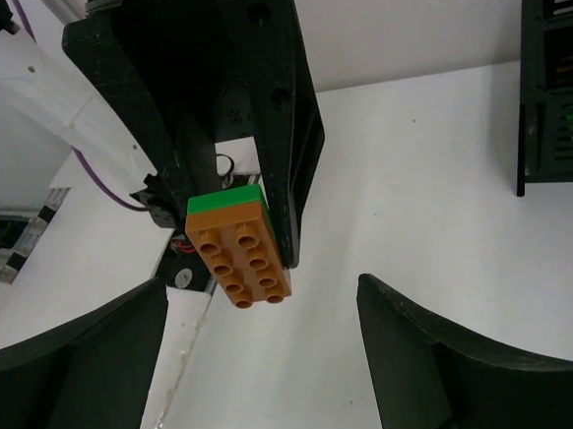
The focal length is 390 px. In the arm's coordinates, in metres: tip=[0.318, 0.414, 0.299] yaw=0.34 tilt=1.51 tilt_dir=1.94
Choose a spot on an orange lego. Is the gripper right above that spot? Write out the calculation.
Orange lego: pixel (230, 236)
Going straight down, the gripper lands at: (389, 416)
Gap right in the image ≈ -0.011 m
Gap up in the image ≈ 0.021 m
Image right, in the arm's axes = (cos(yaw), sin(yaw)) = (cos(0.34), sin(0.34)) = (0.943, 0.333)
Image up, in the arm's axes = (-sin(yaw), cos(yaw)) = (-0.333, 0.943)
Move = gap right · image right + gap up · image up = -0.011 · (0.943, 0.333) + 0.021 · (-0.333, 0.943) = (-0.017, 0.016) m
New position = tip + move = (0.318, 0.414) + (-0.017, 0.016) = (0.301, 0.430) m
Length of the move = √((-0.017)² + 0.016²) = 0.023 m
Lined up (within 0.02 m)? 0.023 ≥ 0.02, so no
